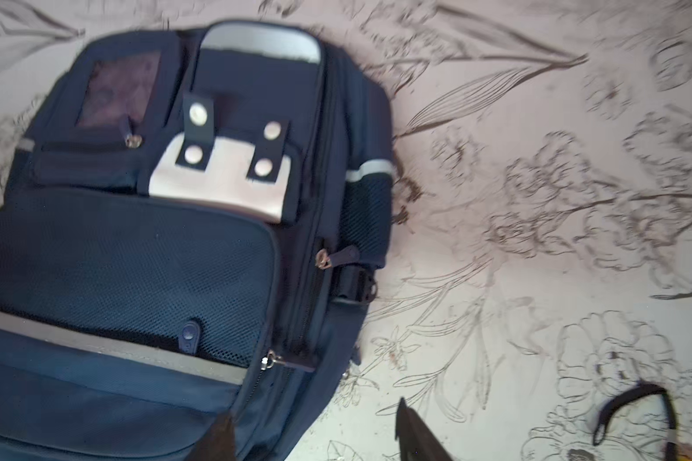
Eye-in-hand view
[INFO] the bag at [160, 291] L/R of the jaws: left
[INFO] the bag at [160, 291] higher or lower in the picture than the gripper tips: higher
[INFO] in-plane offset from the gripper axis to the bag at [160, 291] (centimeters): left 10.8, down 2.8
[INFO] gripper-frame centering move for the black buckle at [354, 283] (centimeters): right 3.4, down 3.7
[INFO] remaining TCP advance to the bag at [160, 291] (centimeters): 12.0
